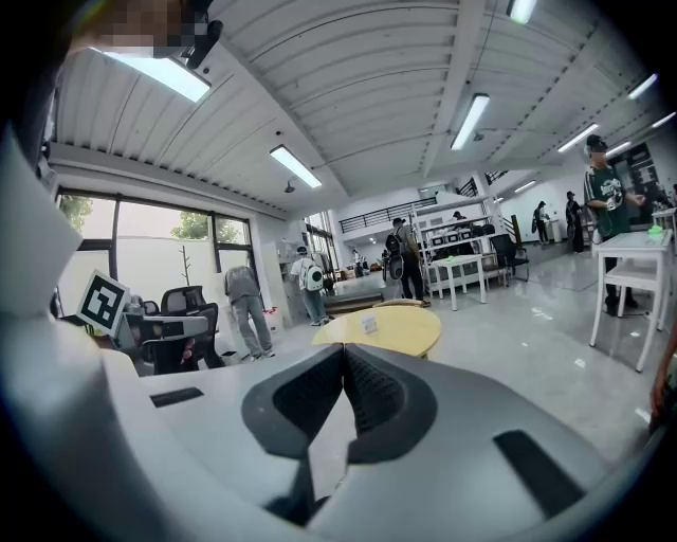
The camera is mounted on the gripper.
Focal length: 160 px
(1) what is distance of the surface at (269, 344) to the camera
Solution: The depth is 2.02 meters.
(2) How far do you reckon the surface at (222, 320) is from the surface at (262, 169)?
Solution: About 2.51 meters.
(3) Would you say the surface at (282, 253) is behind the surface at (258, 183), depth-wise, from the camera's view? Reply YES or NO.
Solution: YES.
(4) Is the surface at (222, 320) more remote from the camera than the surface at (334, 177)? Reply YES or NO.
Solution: NO.
